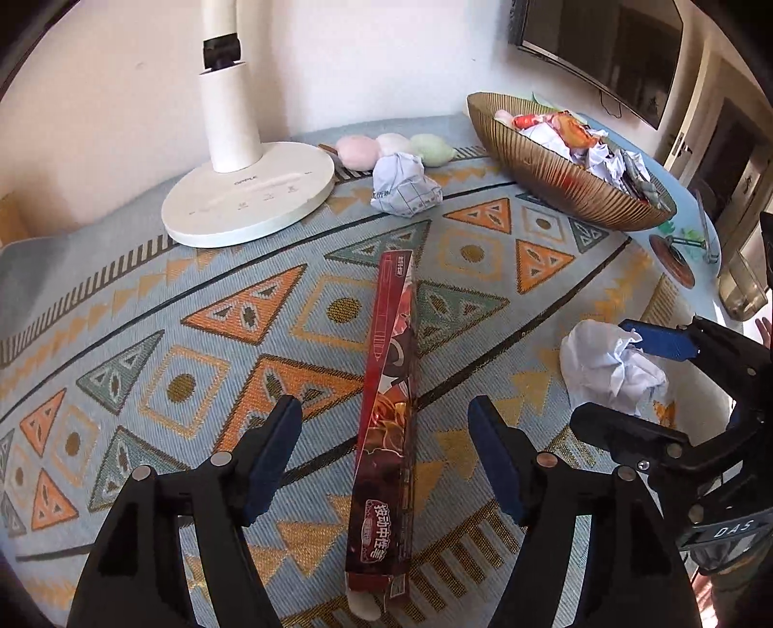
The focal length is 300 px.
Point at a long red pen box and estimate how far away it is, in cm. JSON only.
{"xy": [382, 495], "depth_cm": 9.5}
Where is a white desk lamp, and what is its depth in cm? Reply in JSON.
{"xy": [256, 188], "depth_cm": 20.0}
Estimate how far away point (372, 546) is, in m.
0.083
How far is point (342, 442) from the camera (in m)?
0.122
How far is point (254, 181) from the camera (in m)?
0.207
